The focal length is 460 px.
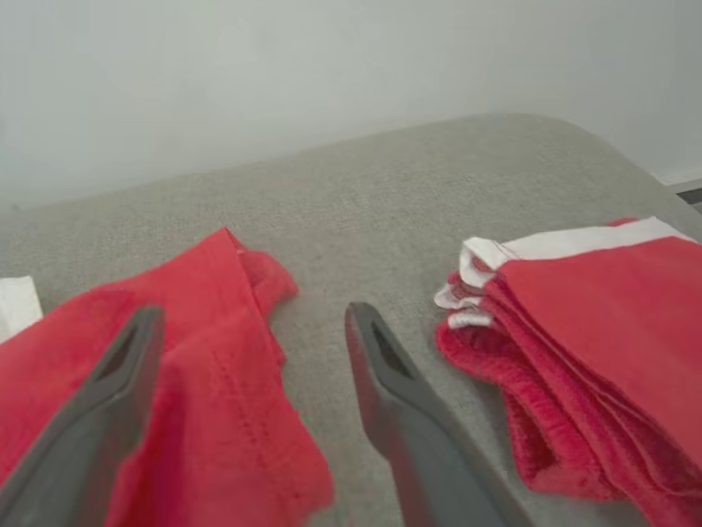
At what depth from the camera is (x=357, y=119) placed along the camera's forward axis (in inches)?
19.77

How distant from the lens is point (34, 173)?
1.359 ft

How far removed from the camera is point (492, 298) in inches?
8.01

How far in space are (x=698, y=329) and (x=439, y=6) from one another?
37.0 centimetres

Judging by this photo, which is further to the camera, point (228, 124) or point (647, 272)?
point (228, 124)

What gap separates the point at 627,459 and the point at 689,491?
0.019m

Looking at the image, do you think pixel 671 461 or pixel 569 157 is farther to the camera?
pixel 569 157

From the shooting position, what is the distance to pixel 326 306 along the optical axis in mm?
241

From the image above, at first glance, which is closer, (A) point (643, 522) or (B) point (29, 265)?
(A) point (643, 522)

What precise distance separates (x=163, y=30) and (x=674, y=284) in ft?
1.321

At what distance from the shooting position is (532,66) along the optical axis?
21.01 inches

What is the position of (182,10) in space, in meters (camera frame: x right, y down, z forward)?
(-0.142, -0.214, 0.382)

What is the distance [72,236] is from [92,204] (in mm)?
41

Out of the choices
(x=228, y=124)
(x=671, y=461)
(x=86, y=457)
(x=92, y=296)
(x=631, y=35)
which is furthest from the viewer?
(x=631, y=35)

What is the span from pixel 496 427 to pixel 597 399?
0.042 meters

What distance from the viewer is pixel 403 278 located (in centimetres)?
25.9

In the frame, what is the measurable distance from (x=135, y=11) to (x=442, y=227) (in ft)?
1.013

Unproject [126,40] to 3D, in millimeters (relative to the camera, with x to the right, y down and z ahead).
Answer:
(-192, -193, 379)

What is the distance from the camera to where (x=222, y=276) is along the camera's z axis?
0.731 ft

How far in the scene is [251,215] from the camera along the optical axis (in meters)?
0.297

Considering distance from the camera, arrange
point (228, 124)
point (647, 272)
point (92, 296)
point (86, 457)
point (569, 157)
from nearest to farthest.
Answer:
point (86, 457)
point (92, 296)
point (647, 272)
point (569, 157)
point (228, 124)

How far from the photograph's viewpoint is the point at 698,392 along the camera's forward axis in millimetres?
172

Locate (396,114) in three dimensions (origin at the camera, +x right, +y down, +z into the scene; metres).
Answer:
(0.046, -0.158, 0.515)
